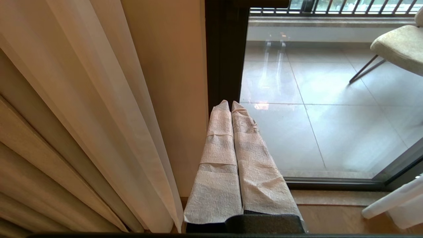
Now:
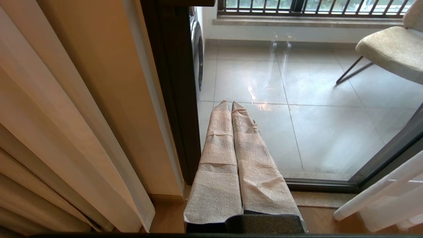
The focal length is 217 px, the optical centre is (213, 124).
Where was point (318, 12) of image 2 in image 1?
[328, 12]
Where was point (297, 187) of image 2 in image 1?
[322, 186]
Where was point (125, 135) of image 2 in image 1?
[169, 142]
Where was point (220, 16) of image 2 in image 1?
hidden
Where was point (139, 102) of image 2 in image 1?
[191, 108]
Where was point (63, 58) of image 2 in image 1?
[134, 67]
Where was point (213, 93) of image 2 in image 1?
hidden
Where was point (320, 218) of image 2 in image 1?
[350, 217]
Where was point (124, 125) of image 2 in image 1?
[170, 132]
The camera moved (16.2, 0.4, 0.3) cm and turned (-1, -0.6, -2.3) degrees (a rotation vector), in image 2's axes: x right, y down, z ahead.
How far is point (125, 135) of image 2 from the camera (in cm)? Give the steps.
Same point in image 1: (169, 142)
Lens distortion: small
With the camera's turn undone = (169, 142) rotated by (1, 0.6, 2.3) degrees = (171, 136)
Disparity in x = 171 − 125 = 46 px
Pixels from centre = 171 − 213 = -42 px
Depth = (focal length × move right − pixels from centre × move ahead) / disparity = (217 × 16.2 − (-42) × 0.3) / 46 = (3515.4 − (-12.6)) / 46 = 3528 / 46 = 76.7 cm
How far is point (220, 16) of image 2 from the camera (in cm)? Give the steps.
Same point in image 1: hidden, so can't triangulate
Estimated depth ≈ 195.5 cm
